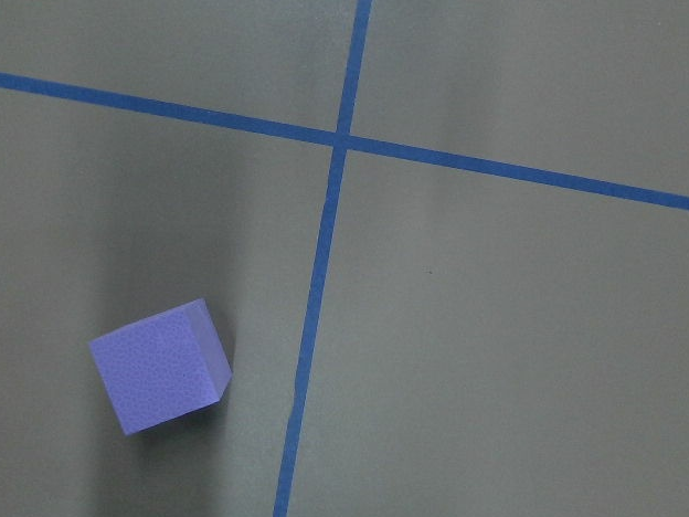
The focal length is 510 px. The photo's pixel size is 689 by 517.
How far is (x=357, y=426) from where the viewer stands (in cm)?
38.2

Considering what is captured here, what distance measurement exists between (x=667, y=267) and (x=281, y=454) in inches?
12.91

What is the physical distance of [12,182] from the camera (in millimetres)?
353

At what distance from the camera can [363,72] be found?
368mm

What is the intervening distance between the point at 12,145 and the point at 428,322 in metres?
0.321

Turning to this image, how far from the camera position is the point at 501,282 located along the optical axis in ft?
1.261

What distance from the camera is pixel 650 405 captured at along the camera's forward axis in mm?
399

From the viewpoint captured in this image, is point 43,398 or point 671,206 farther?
point 671,206

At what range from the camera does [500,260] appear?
15.10 inches

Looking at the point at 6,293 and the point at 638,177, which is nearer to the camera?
the point at 6,293

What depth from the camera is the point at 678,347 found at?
39.9 centimetres

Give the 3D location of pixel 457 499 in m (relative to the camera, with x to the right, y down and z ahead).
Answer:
(0.087, 0.185, 0.391)

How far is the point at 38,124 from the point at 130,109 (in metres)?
0.064

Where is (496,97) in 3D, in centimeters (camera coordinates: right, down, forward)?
(11.2, -11.9, 37.6)

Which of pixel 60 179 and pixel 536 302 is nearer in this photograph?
pixel 60 179

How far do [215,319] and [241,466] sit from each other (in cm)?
11.1

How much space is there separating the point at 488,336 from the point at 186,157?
258 millimetres

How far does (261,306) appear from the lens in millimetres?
371

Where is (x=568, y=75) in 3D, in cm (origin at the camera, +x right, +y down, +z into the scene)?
(16.7, -13.7, 38.0)

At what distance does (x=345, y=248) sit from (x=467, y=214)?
0.311 feet

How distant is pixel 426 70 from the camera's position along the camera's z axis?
0.371 m
